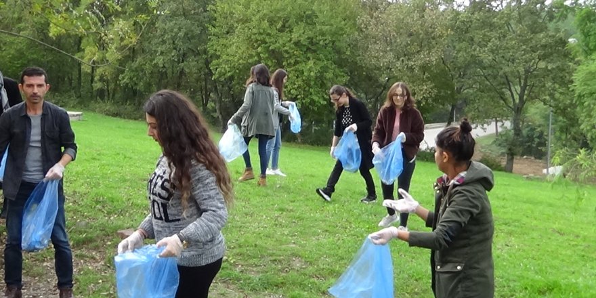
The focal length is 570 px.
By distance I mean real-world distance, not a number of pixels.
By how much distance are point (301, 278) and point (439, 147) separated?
7.86ft

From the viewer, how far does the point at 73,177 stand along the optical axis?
9008 millimetres

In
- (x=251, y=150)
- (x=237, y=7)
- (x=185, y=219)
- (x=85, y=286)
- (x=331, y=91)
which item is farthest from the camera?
(x=237, y=7)

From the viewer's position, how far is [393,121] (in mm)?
6348

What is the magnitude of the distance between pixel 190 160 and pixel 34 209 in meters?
2.03

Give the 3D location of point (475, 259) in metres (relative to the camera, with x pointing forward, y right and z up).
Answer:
(2.87, 0.89, -0.55)

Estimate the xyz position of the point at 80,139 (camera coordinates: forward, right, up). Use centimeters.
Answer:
(1598, -606, 25)

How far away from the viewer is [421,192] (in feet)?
37.1

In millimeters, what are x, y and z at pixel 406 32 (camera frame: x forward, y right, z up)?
(25750, 4849, 5245)

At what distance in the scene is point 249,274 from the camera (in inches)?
197

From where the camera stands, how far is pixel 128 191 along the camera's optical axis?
815 centimetres

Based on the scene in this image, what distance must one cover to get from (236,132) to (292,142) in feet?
73.7

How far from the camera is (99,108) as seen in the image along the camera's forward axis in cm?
3497

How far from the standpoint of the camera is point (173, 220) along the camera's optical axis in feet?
9.18

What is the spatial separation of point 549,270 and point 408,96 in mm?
2313

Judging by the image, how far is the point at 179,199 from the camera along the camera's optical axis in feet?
8.99

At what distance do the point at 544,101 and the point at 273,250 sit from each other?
1025 inches

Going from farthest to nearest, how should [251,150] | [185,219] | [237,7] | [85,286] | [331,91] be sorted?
[237,7] > [251,150] > [331,91] > [85,286] > [185,219]

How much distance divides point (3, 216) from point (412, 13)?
2314 centimetres

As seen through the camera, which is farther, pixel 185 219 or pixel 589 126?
pixel 589 126

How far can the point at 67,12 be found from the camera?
6555 mm

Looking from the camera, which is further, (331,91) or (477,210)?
(331,91)
